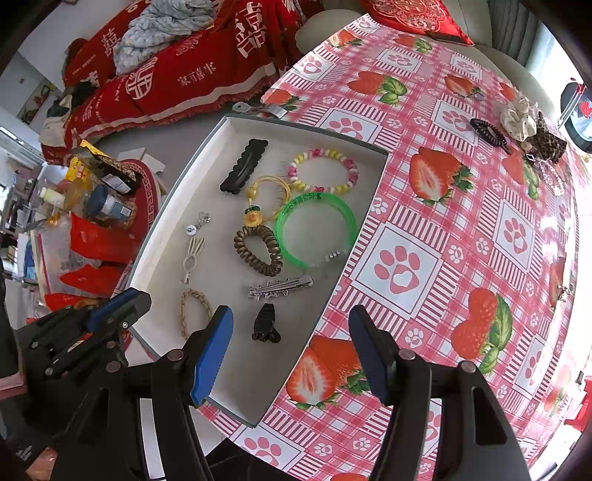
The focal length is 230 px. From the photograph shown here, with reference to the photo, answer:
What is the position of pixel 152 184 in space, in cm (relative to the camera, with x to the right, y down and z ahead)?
(-41.5, -20.6, 57.9)

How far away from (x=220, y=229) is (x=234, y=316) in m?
0.096

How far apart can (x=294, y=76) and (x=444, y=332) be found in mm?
406

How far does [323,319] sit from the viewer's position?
205 mm

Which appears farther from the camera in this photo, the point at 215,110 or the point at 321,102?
the point at 215,110

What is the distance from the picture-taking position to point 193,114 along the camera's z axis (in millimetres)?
1008

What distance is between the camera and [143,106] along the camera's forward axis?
0.912 metres

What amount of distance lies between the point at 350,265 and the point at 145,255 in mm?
233

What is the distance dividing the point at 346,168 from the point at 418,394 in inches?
8.79

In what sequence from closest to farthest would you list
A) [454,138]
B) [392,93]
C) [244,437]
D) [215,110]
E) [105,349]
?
[105,349] < [244,437] < [454,138] < [392,93] < [215,110]

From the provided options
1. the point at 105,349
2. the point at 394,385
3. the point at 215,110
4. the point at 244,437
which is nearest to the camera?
the point at 394,385

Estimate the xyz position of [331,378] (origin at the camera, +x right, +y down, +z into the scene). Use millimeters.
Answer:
(40, 120, 190)

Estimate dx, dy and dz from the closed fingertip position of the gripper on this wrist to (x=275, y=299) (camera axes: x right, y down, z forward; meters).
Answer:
(-0.014, 0.008, 0.084)

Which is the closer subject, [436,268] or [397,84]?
[436,268]

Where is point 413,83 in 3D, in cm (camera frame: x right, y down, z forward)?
(19.7, -27.0, 24.8)

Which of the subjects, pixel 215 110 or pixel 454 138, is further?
pixel 215 110

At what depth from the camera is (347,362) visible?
7.51 inches

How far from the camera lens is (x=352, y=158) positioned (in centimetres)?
22.5

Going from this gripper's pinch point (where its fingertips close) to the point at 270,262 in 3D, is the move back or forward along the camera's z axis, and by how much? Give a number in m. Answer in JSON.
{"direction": "forward", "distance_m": 0.091}

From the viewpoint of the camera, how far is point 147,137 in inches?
45.78

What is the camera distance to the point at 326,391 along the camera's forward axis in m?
0.188

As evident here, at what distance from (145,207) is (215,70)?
70.3cm

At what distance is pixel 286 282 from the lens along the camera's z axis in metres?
0.211

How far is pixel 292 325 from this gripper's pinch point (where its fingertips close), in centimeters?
8.1

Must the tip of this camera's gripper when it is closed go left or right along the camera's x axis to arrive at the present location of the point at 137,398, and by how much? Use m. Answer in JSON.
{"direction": "left", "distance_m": 0.060}

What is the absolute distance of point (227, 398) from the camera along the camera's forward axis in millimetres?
190

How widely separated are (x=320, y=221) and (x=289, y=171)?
64mm
